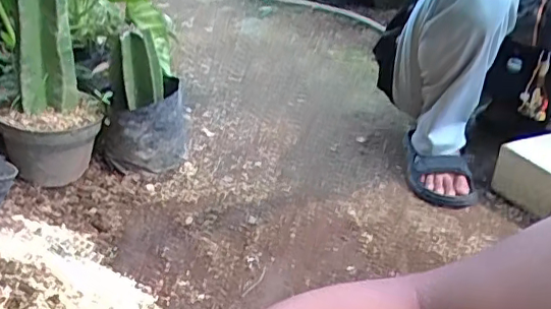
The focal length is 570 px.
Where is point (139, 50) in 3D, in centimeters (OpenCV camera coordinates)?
(-25.2, -19.3, 105.7)

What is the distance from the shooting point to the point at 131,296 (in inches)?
31.74

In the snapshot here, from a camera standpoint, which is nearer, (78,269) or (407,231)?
(78,269)

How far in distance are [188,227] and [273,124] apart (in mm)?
486

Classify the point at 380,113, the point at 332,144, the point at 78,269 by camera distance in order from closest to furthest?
the point at 78,269 → the point at 332,144 → the point at 380,113

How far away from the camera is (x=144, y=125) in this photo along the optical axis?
1065 mm

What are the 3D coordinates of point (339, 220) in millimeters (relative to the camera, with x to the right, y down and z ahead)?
(117, 120, 1044)

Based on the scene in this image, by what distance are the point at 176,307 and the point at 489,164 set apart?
78.5 cm

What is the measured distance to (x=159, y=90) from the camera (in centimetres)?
110.4

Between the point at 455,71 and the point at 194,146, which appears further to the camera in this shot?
the point at 194,146

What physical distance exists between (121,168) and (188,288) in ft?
1.158

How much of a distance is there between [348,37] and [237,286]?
149.1cm

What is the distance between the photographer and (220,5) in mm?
2260

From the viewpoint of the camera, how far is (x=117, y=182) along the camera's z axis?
108.5 cm

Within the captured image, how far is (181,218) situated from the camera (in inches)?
39.94

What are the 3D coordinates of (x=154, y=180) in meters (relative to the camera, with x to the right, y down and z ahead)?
(-0.234, 0.050, 1.106)

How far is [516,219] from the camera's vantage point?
42.84 inches

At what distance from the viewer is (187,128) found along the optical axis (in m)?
1.355

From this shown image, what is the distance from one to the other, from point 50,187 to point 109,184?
10.4cm

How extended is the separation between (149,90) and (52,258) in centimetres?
42.0

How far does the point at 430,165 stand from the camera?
3.852ft

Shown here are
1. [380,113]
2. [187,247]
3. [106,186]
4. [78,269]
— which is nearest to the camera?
[78,269]

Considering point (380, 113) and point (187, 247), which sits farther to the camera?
point (380, 113)
